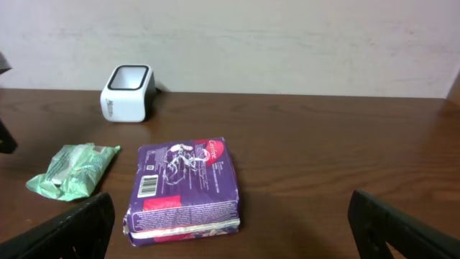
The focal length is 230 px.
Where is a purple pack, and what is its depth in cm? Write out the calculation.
Position in the image: (182, 208)
Edges: (131, 197), (235, 183)
Size in the image = sqrt((235 - 131)^2 + (197 - 183)^2) = 105 px
Real size: about 10.6 cm
Distance from the camera = focal length * real size / size in the image = 230 * 10.6 / 105 = 23.2 cm
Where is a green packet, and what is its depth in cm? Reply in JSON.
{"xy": [67, 183], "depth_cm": 28.4}
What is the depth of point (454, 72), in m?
0.553
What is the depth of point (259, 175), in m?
0.346
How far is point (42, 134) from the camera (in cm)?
43.7
